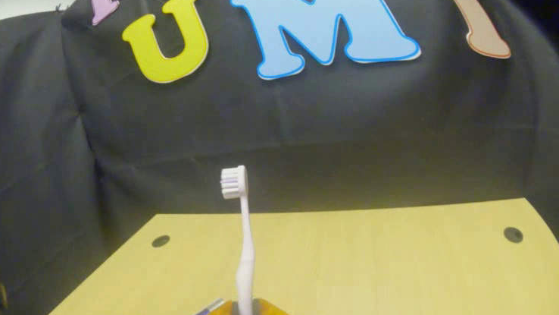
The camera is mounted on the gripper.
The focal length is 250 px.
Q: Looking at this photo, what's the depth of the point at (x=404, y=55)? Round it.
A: roughly 0.40 m
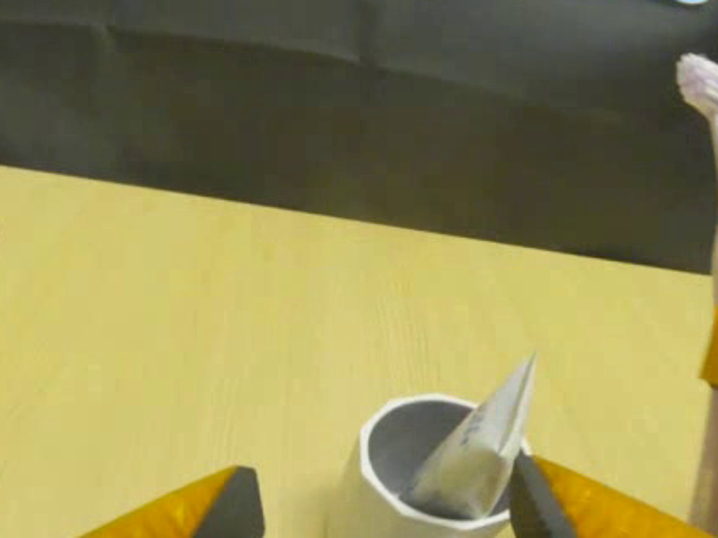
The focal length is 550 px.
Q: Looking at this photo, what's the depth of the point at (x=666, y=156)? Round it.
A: roughly 0.69 m
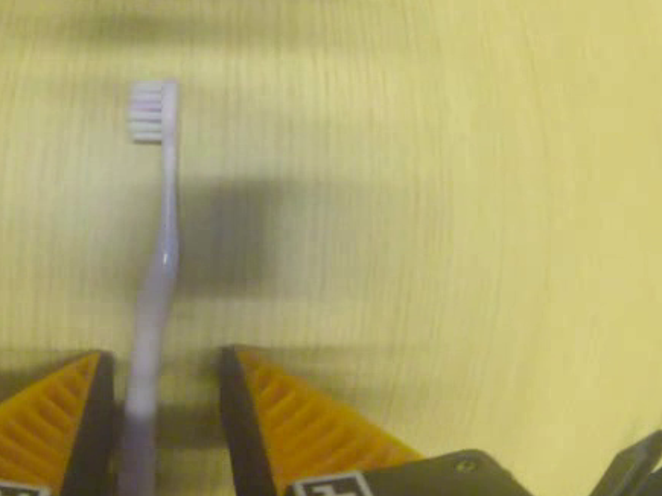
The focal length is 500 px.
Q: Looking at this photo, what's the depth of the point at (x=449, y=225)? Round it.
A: roughly 0.16 m
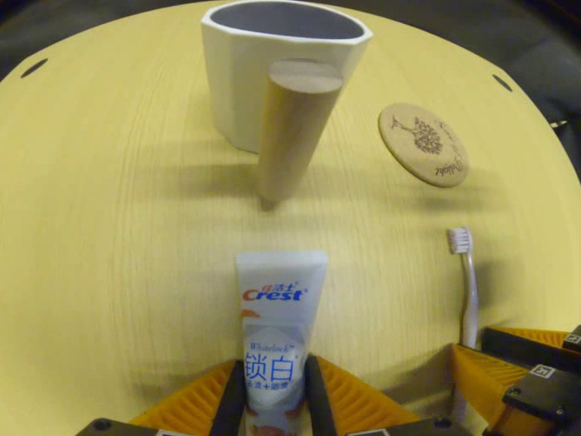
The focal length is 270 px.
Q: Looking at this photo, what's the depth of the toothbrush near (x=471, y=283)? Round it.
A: roughly 0.16 m
